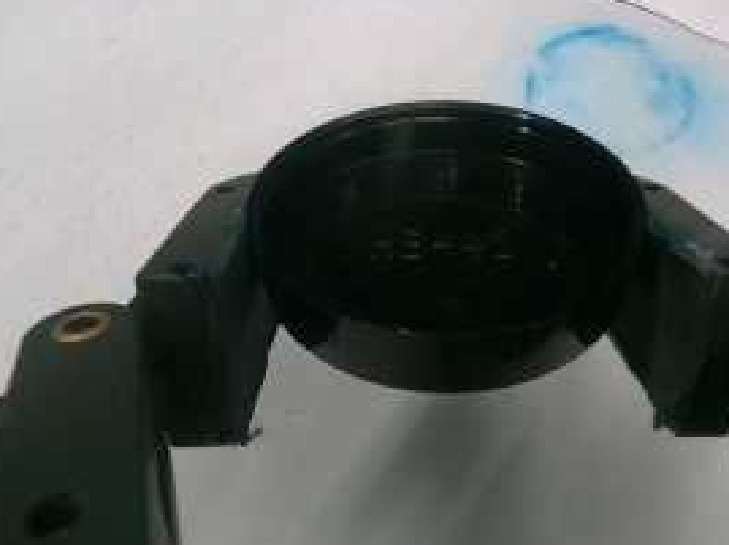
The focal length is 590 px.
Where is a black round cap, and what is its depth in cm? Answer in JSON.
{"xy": [445, 220], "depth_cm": 10.5}
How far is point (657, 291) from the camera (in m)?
0.087
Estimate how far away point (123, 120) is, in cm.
18.5
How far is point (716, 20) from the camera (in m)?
0.170
